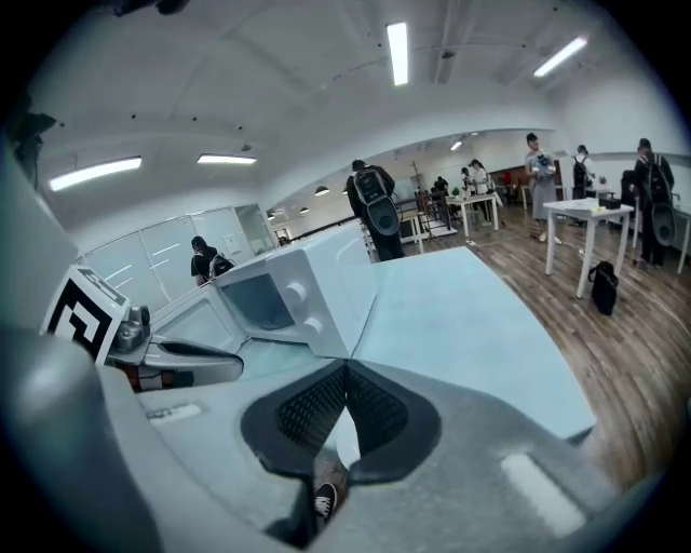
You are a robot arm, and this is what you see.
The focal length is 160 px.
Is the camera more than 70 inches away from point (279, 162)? yes
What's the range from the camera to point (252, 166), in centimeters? roughly 363.8 centimeters
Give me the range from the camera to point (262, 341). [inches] roughly 19.0 inches
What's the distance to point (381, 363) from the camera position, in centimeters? roughly 30.4 centimeters
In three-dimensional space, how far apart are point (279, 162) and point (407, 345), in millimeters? roughly 4834 millimeters
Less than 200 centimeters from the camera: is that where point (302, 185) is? no
